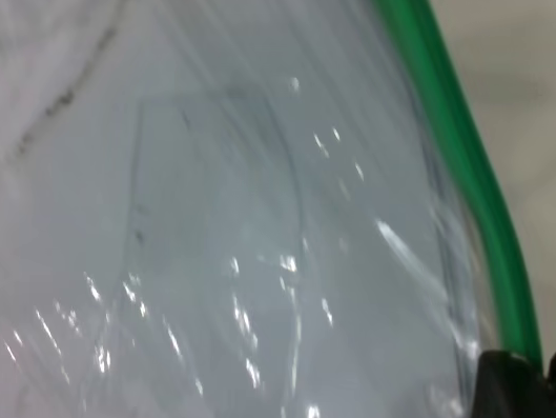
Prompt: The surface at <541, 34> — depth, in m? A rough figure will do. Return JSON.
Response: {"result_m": 0.21}

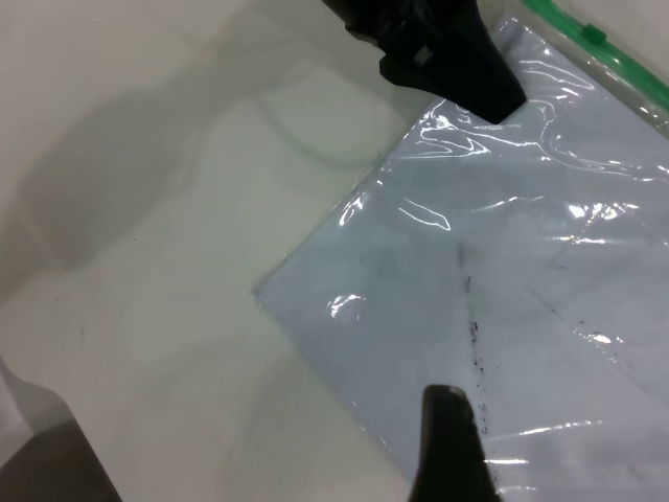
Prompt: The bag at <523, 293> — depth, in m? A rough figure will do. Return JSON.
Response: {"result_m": 0.32}

